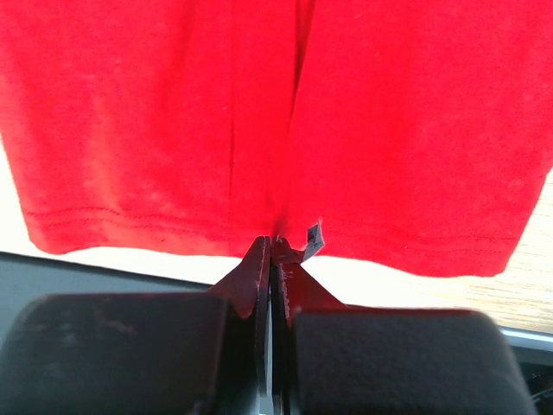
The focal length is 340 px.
depth to the surface at (430, 15): 11.9 centimetres
the surface at (133, 191)–the surface at (61, 178) distance: 3.1 centimetres
the surface at (262, 196) camera distance: 15.4 centimetres
sensor-to-surface at (108, 206) distance: 15.8 centimetres
the surface at (61, 178)/the surface at (470, 35) farther from lens: The surface at (61, 178)
depth at the surface at (133, 191): 15.4 centimetres
distance from camera to the surface at (457, 186): 14.8 centimetres
